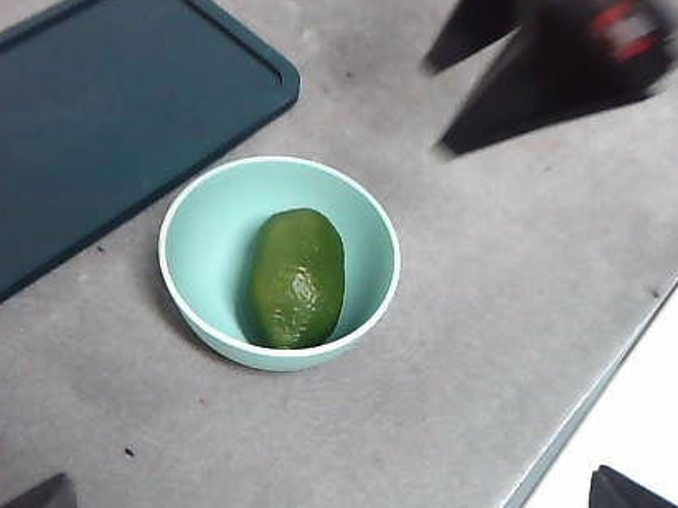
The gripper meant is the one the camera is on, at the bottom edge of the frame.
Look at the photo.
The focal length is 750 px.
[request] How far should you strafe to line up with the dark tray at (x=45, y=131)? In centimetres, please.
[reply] 17.8 cm left
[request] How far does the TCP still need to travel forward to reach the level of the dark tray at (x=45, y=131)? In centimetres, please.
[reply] Around 36.4 cm
